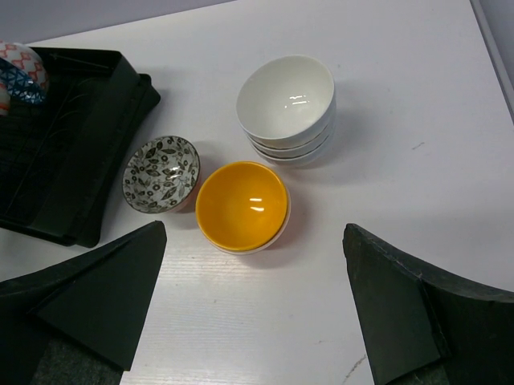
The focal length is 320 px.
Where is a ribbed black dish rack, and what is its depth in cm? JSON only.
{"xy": [52, 204], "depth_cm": 39.6}
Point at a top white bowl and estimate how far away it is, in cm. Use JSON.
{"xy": [284, 100], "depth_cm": 40.2}
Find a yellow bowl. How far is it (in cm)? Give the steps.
Location: (242, 200)
Edges: (196, 206), (287, 206)
Span in the image = 287 - 196 = 91 px
True span: about 11.1 cm
Depth = focal length * true span / span in the image = 320 * 11.1 / 91 = 39.0 cm
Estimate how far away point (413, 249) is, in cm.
37.9
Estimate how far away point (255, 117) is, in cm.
39.1
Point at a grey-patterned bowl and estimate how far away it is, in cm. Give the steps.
Location: (161, 176)
Edges: (124, 174), (199, 174)
Span in the image = 199 - 124 = 75 px
True span: about 10.5 cm
Depth = focal length * true span / span in the image = 320 * 10.5 / 75 = 44.8 cm
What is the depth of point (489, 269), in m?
0.353
